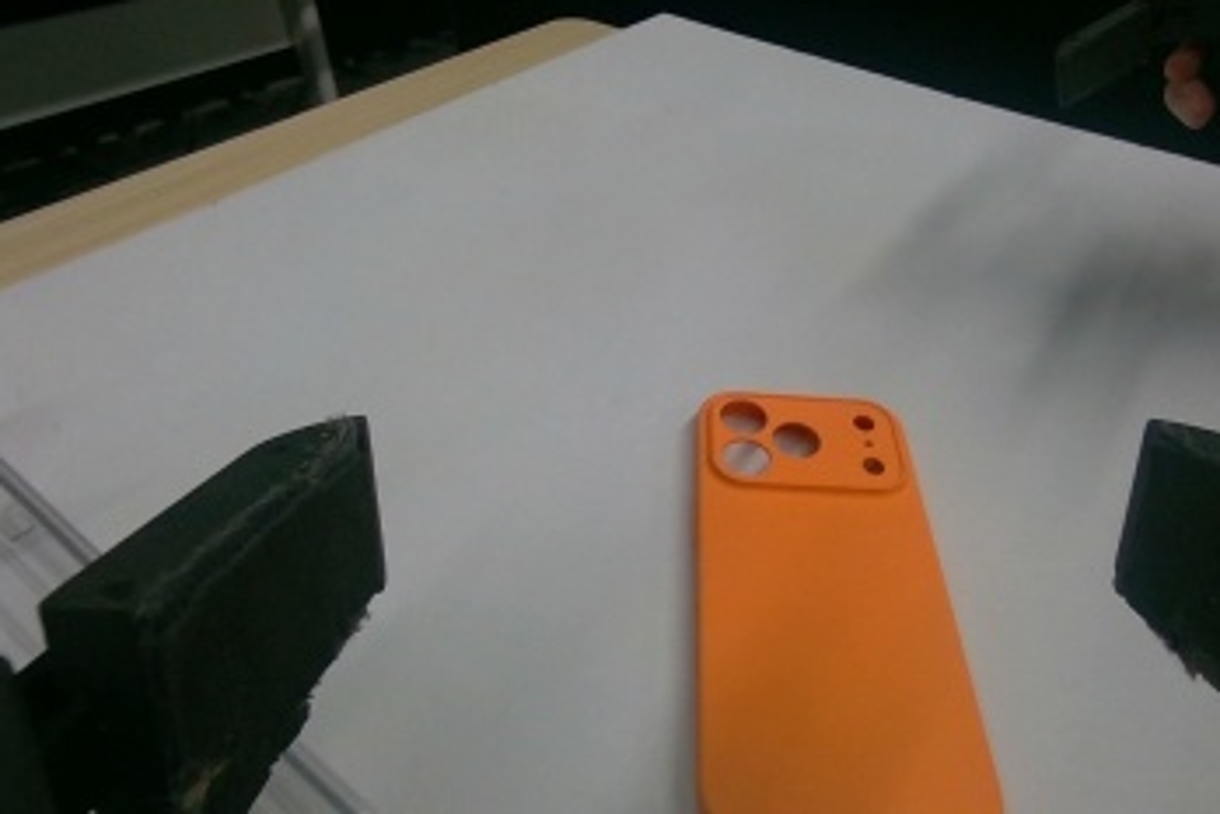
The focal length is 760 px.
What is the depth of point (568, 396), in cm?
29.0
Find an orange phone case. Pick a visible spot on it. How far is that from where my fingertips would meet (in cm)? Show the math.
Where the fingertips would meet: at (746, 445), depth ≈ 11.4 cm
Orange phone case: at (826, 606), depth ≈ 21.8 cm
Forward = object depth - fingertip depth = 21.8 - 11.4 = 10.4 cm
Right of the fingertips ≈ 3.2 cm
Down from the fingertips ≈ 5.3 cm
Total distance = √(forward² + right² + down²) = √(10.4² + 3.2² + 5.3²) = 12.1 cm
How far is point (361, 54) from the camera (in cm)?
216.1
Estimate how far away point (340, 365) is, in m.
0.294
